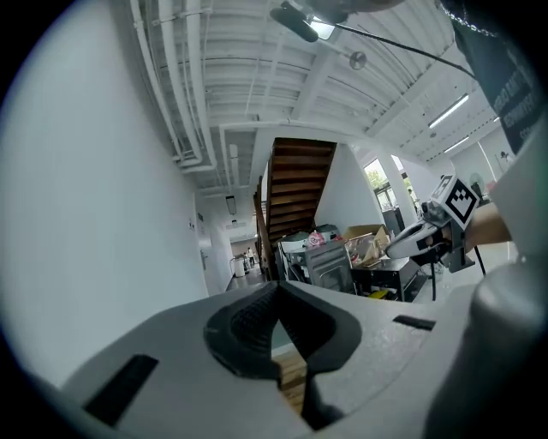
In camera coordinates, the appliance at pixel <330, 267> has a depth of 1.22 metres.
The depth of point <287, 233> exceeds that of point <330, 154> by 1.13 metres.
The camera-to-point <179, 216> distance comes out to 1.37 metres.
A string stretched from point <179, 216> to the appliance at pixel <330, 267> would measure 1.81 metres.
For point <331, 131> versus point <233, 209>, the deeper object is point <233, 209>.
